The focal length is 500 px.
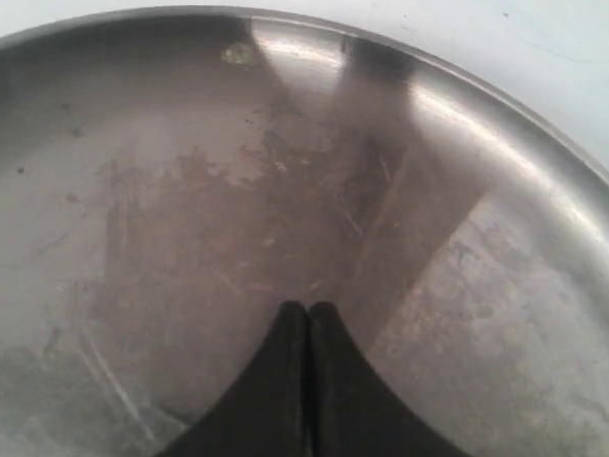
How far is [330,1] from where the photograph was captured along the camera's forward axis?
0.180 metres

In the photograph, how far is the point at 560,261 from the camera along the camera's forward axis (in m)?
0.153

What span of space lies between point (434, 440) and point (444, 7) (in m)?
0.168

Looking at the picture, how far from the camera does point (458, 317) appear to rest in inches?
5.62

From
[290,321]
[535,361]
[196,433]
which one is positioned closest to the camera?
[196,433]

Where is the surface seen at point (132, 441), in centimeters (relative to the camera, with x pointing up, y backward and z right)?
(-4.9, -12.2, -4.0)

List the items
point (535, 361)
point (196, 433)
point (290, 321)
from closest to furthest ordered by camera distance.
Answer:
point (196, 433), point (290, 321), point (535, 361)

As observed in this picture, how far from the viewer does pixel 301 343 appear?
9.6 cm

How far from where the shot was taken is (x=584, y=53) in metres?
0.193

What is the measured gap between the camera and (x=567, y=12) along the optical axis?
0.200 m

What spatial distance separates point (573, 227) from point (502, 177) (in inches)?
0.99

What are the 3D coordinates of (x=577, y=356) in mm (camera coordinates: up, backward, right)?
(-36, -146, 77)

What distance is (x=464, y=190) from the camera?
156mm

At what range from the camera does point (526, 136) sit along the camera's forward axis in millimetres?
159

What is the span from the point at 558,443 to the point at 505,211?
64 mm

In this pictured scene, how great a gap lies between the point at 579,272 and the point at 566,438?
0.152 ft

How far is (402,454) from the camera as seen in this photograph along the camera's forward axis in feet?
0.210

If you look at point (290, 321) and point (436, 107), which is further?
point (436, 107)

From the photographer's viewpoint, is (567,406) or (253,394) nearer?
(253,394)

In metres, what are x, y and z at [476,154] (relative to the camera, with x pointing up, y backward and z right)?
(0.023, -0.159, 0.054)

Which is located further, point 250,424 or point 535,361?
point 535,361

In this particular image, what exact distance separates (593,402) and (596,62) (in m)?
0.125

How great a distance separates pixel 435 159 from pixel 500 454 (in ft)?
0.272
